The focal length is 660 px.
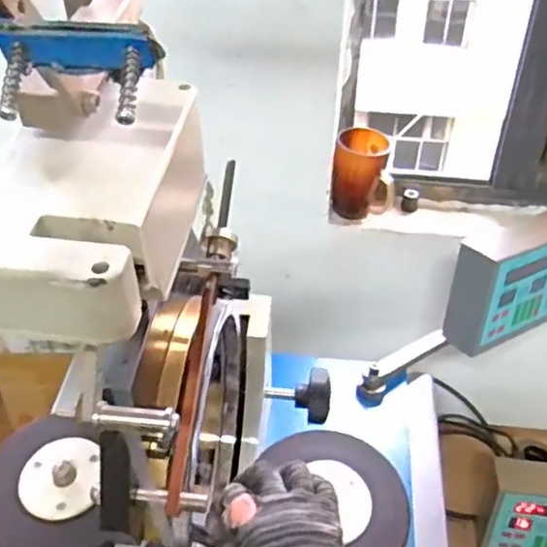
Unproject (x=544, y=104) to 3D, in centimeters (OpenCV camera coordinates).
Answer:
(38.7, -24.2, 93.0)

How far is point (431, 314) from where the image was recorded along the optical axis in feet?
3.331

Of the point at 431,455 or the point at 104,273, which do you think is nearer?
the point at 104,273

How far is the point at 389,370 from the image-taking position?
85.7cm

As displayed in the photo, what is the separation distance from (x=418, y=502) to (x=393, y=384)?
155mm

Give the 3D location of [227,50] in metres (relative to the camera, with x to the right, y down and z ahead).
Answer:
(-0.059, -0.282, 0.832)

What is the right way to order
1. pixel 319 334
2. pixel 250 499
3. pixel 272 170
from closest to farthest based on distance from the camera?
pixel 250 499
pixel 272 170
pixel 319 334

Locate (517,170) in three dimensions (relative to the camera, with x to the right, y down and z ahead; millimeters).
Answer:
(370, -156, 988)

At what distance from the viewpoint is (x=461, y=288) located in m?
0.837

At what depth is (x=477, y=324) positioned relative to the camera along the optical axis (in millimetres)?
830

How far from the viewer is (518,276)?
32.30 inches

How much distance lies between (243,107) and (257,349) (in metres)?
0.346

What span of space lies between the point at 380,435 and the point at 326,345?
266 millimetres

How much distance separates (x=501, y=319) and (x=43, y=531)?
0.602 m

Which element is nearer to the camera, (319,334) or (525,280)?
(525,280)

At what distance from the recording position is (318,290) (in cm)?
103.6

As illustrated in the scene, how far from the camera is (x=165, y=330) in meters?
0.497

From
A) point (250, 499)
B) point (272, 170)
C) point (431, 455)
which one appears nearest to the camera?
point (250, 499)

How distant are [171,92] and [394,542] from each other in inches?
14.86

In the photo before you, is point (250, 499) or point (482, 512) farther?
point (482, 512)

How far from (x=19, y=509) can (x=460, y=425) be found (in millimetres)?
801

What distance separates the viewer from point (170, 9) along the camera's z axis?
0.817 meters

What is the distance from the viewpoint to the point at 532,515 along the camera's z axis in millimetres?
890
